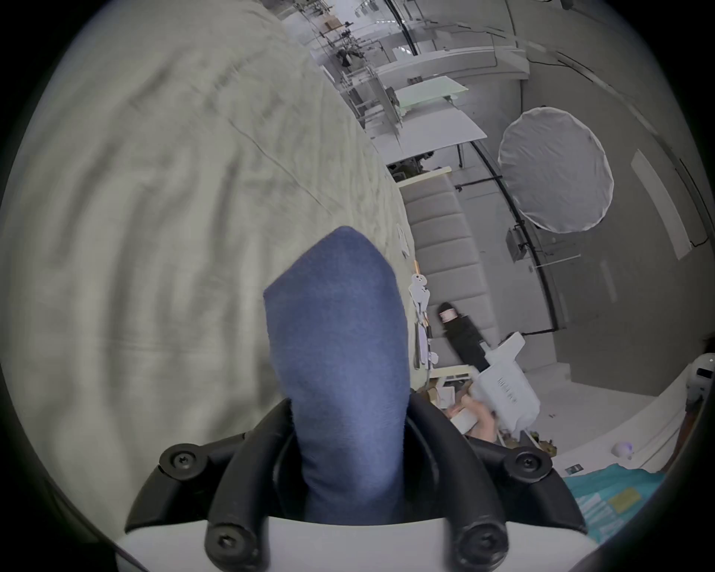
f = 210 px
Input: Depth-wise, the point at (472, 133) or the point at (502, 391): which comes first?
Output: point at (502, 391)
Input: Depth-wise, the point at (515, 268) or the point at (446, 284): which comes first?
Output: point at (446, 284)
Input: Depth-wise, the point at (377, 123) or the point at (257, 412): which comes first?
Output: point at (257, 412)
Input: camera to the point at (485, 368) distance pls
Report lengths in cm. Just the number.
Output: 26
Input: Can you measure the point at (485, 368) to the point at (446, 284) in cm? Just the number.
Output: 82
